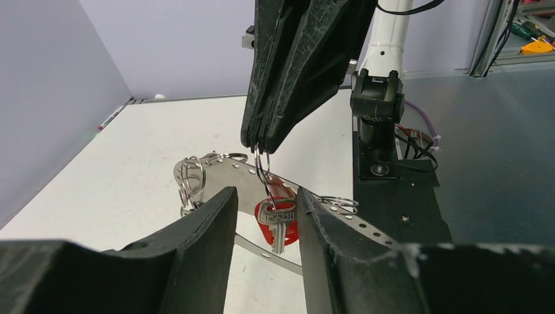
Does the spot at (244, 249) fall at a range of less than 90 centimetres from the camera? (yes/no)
Yes
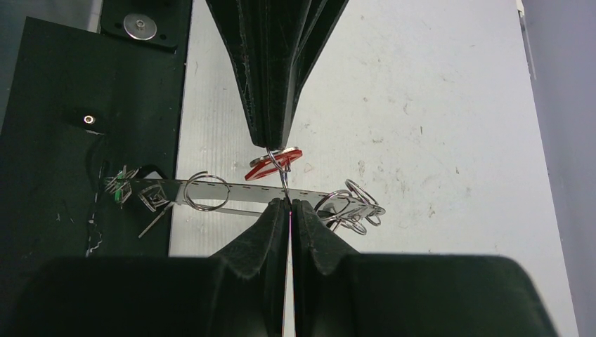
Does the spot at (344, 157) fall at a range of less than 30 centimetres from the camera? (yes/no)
No
